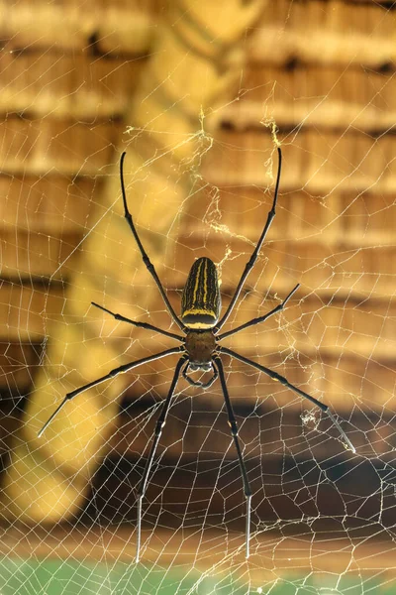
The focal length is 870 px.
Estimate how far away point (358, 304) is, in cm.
32.1
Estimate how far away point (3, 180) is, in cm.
32.1
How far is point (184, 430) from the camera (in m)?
0.334
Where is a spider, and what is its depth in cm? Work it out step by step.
Location: (199, 346)
Opposite edges: (137, 560), (279, 147)
Size in pixels = sqrt((279 - 137)**2 + (560 - 147)**2) = 437 px
True size ~ 15.0 cm
Depth = focal length * true size / size in pixels = 870 * 15.0 / 437 = 29.9 cm
